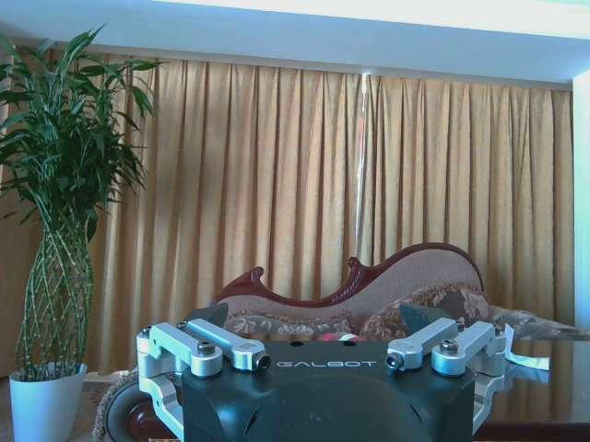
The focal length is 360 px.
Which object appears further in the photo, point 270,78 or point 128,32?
point 270,78

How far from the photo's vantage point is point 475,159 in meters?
2.850

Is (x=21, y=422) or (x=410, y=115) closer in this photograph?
(x=21, y=422)

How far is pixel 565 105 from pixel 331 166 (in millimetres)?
1992

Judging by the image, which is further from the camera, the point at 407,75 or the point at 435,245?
the point at 407,75

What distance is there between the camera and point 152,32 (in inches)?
85.90

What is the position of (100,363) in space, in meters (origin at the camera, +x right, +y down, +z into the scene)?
(-1.362, 0.960, 2.508)

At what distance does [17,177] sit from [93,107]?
2.004 ft

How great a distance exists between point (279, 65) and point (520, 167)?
6.739 ft

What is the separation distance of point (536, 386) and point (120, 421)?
1.087m

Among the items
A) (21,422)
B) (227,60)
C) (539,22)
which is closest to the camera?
(21,422)

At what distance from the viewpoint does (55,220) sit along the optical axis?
1.831 metres

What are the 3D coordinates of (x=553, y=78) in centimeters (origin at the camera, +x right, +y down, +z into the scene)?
(182.5, -104.5, 256.2)

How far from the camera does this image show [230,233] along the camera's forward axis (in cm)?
264.3

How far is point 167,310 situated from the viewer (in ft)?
8.517

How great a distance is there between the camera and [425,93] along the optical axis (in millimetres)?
2848

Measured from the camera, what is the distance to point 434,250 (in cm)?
218.9

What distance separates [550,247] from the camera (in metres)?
2.807

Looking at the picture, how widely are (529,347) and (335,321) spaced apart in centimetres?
111.2

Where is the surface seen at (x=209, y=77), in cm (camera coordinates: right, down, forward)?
(-64.0, -108.9, 266.3)

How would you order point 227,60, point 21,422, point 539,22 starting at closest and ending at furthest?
point 21,422 → point 539,22 → point 227,60

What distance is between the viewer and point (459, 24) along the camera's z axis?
1.967 metres

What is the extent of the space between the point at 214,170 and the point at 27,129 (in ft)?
3.725
